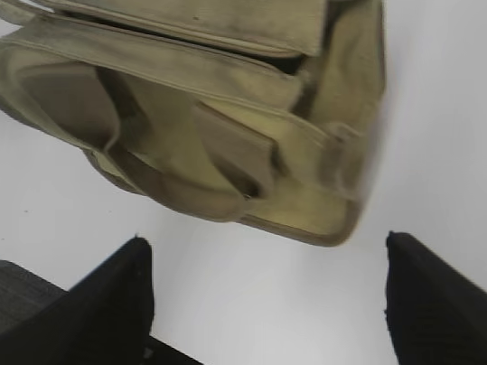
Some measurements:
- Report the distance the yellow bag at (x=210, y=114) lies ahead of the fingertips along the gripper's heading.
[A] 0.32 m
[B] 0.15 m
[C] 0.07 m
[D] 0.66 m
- [B]
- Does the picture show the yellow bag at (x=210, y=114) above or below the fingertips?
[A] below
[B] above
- [B]
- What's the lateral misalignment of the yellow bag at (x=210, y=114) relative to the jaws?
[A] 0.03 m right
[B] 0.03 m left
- [B]
